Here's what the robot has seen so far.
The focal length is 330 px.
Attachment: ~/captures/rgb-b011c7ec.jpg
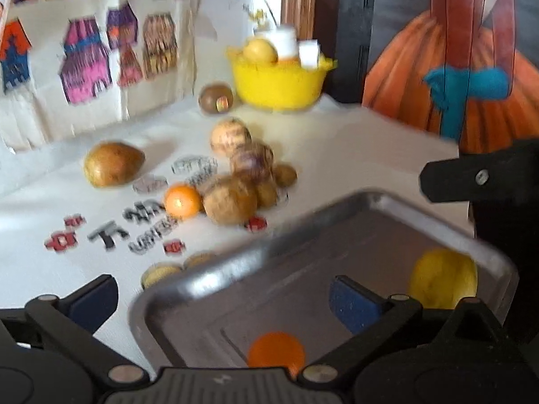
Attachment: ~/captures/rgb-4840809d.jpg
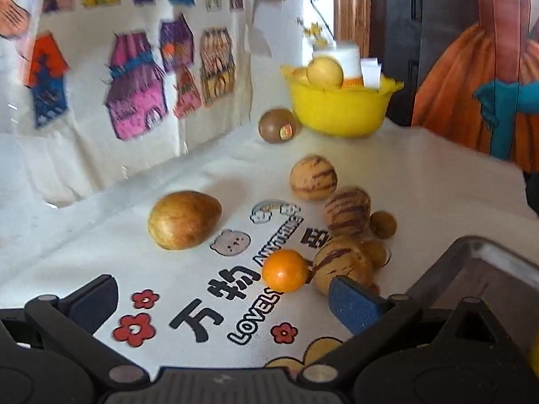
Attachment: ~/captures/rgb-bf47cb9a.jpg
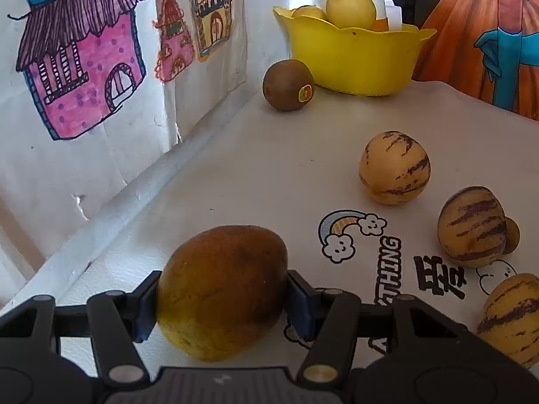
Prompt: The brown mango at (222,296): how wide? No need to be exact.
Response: Probably around 5 cm.

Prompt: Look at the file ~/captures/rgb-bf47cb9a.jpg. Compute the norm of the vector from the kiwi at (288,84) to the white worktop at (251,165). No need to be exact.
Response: Just about 12 cm.

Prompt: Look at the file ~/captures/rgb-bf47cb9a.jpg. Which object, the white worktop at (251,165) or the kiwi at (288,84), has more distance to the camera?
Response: The more distant is the kiwi.

